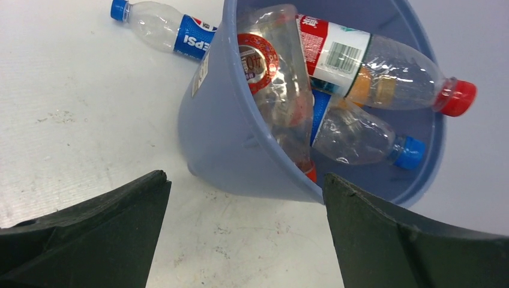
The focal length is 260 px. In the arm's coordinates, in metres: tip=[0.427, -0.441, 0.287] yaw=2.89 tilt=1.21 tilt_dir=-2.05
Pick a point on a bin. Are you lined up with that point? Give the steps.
Bin: pixel (234, 154)
Spot straight below the gripper: (158, 200)
Error right in the image ≈ 0.021 m
Error up in the image ≈ 0.027 m
Image right, in the arm's axes = (cos(yaw), sin(yaw)) = (cos(2.89), sin(2.89)) = (-0.969, 0.249)
Image up, in the arm's axes = (-sin(yaw), cos(yaw)) = (-0.249, -0.969)
Move = error right · image right + error up · image up = 0.021 · (-0.969, 0.249) + 0.027 · (-0.249, -0.969) = (-0.027, -0.021) m
New position = tip + move = (0.427, -0.441) + (-0.027, -0.021) = (0.400, -0.462) m
Length of the move = √((-0.027)² + (-0.021)²) = 0.034 m
Lined up (within 0.02 m)? 0.034 ≥ 0.02, so no
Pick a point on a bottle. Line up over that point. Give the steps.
Bottle: pixel (354, 138)
Spot straight below the gripper: (158, 200)
Error right in the image ≈ 0.129 m
Error up in the image ≈ 0.050 m
Image right, in the arm's axes = (cos(yaw), sin(yaw)) = (cos(2.89), sin(2.89)) = (-0.969, 0.249)
Image up, in the arm's axes = (-sin(yaw), cos(yaw)) = (-0.249, -0.969)
Move = error right · image right + error up · image up = 0.129 · (-0.969, 0.249) + 0.050 · (-0.249, -0.969) = (-0.137, -0.016) m
New position = tip + move = (0.427, -0.441) + (-0.137, -0.016) = (0.290, -0.457) m
Length of the move = √((-0.137)² + (-0.016)²) = 0.138 m
Lined up before the move (within 0.02 m)? 0.138 ≥ 0.02, so no
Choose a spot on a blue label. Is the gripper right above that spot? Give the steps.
Blue label: pixel (197, 32)
Spot straight below the gripper: (158, 200)
Error right in the image ≈ 0.020 m
Error up in the image ≈ 0.246 m
Image right, in the arm's axes = (cos(yaw), sin(yaw)) = (cos(2.89), sin(2.89)) = (-0.969, 0.249)
Image up, in the arm's axes = (-sin(yaw), cos(yaw)) = (-0.249, -0.969)
Move = error right · image right + error up · image up = 0.020 · (-0.969, 0.249) + 0.246 · (-0.249, -0.969) = (-0.081, -0.233) m
New position = tip + move = (0.427, -0.441) + (-0.081, -0.233) = (0.346, -0.674) m
Length of the move = √((-0.081)² + (-0.233)²) = 0.247 m
Lined up (within 0.02 m)? 0.247 ≥ 0.02, so no
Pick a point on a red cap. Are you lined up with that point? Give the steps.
Red cap: pixel (461, 99)
Spot straight below the gripper: (158, 200)
Error right in the image ≈ 0.189 m
Error up in the image ≈ 0.076 m
Image right, in the arm's axes = (cos(yaw), sin(yaw)) = (cos(2.89), sin(2.89)) = (-0.969, 0.249)
Image up, in the arm's axes = (-sin(yaw), cos(yaw)) = (-0.249, -0.969)
Move = error right · image right + error up · image up = 0.189 · (-0.969, 0.249) + 0.076 · (-0.249, -0.969) = (-0.202, -0.027) m
New position = tip + move = (0.427, -0.441) + (-0.202, -0.027) = (0.225, -0.468) m
Length of the move = √((-0.202)² + (-0.027)²) = 0.204 m
Lined up (within 0.02 m)? 0.204 ≥ 0.02, so no
